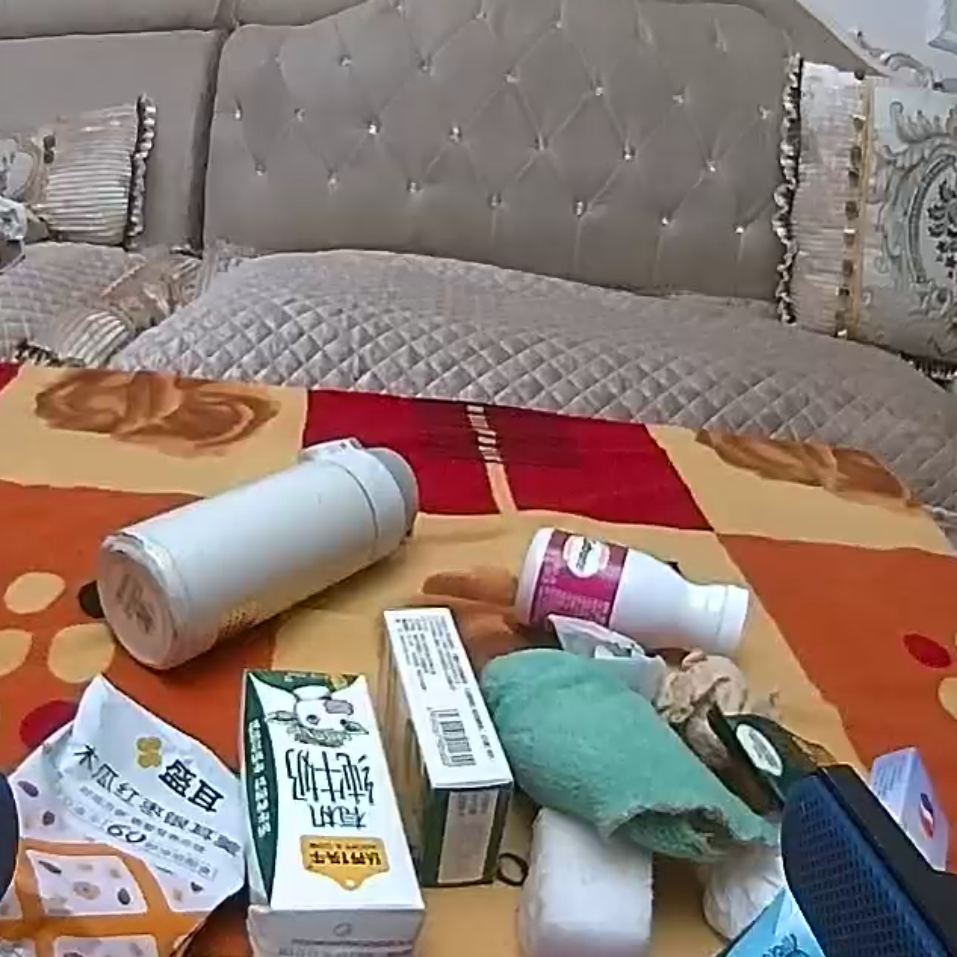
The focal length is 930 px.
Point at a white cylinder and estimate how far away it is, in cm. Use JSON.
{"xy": [206, 567], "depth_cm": 38.7}
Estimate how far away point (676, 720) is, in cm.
34.4
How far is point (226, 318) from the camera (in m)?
1.296
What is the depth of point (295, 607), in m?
0.457
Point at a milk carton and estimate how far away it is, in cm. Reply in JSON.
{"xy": [333, 882], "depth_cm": 25.9}
